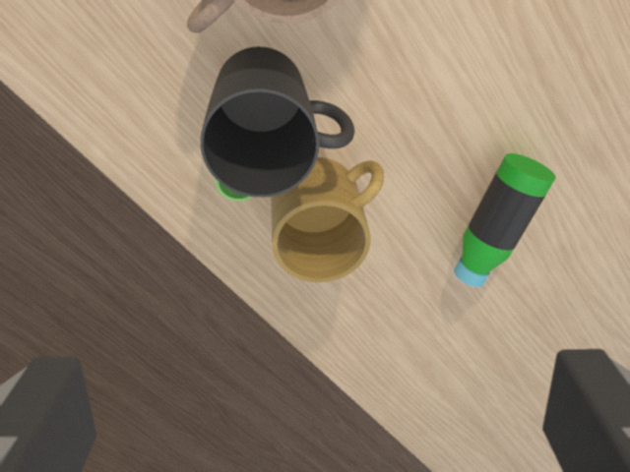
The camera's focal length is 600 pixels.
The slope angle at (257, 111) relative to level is 0 degrees.
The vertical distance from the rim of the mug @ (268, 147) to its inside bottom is 95 millimetres.
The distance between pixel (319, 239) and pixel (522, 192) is 173 millimetres.
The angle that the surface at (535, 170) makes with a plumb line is 0 degrees.
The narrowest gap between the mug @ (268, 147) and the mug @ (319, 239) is 31 millimetres.
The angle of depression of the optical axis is 56 degrees.
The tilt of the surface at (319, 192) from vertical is 0 degrees.
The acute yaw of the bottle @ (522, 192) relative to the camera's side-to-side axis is 73 degrees.
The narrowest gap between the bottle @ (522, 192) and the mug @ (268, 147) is 142 millimetres.
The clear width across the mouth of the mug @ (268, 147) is 72 millimetres.
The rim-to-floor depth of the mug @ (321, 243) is 67 millimetres.
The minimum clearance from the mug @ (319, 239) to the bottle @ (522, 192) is 99 millimetres.
